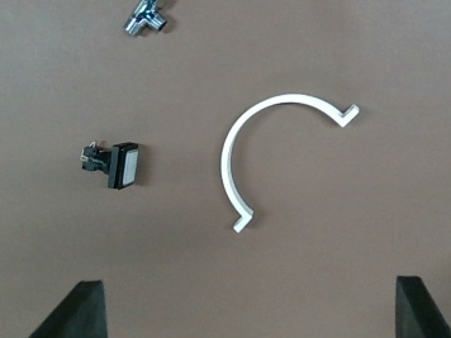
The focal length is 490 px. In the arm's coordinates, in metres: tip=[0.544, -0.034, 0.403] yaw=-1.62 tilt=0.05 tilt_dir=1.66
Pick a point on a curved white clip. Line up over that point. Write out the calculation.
Curved white clip: pixel (293, 98)
Spot straight below the gripper: (293, 122)
Gap right in the picture ~ 0.000 m
Gap up in the picture ~ 0.029 m
Picture right, in the arm's axes = (cos(yaw), sin(yaw)) = (cos(-1.62), sin(-1.62)) = (-0.049, -0.999)
Picture up, in the arm's axes = (-sin(yaw), cos(yaw)) = (0.999, -0.049)
Move = gap right * picture right + gap up * picture up = 0.000 * (-0.049, -0.999) + 0.029 * (0.999, -0.049) = (0.029, -0.001) m
New position = tip + move = (0.544, -0.034) + (0.029, -0.001) = (0.573, -0.035) m
Distance to move = sqrt(0.029**2 + (-0.001)**2) = 0.029 m
Lined up before the move (within 0.02 m)? 0.029 >= 0.02, so no
